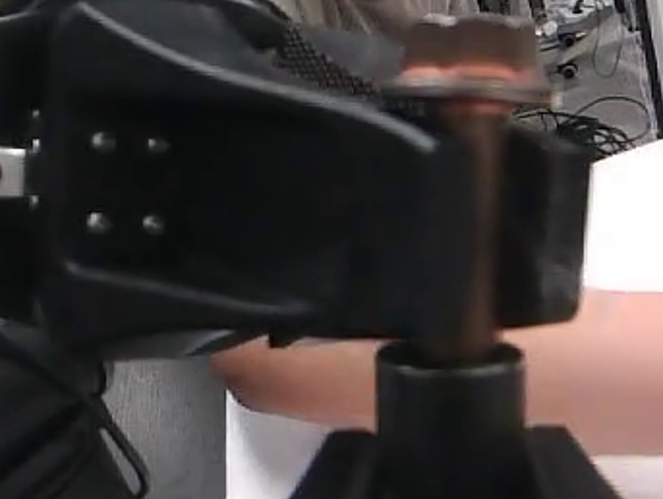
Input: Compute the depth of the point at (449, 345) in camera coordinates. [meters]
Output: 0.107
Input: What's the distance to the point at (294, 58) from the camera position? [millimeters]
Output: 162
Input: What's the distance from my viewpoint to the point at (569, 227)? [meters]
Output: 0.107
